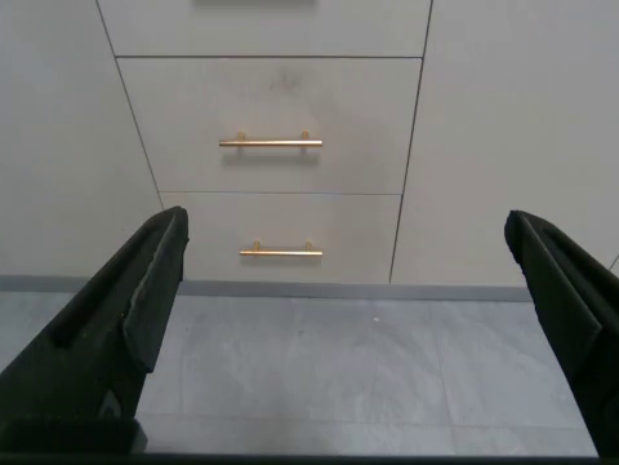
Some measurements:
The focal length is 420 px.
Prompt: depth of point (409,176) relative to point (519,85), how much more
Give it in meters.
Response: 0.104 m.

Prompt: What's the range from the camera to point (582,229)? Give it in meters.
Response: 0.759 m.

Prompt: What's the length of the vector from point (446,115) to point (503,274)? Give it in meters.
Response: 0.400 m.

Prompt: Depth estimate for point (446,115), please. Give it in meters.
Response: 0.603 m.

Prompt: Hey, which is nearer the camera, point (285,199) or point (503,274)?
Response: Point (285,199).

Prompt: How far is point (409,176) to point (285,199)? Give it in meters.
Response: 0.208 m.

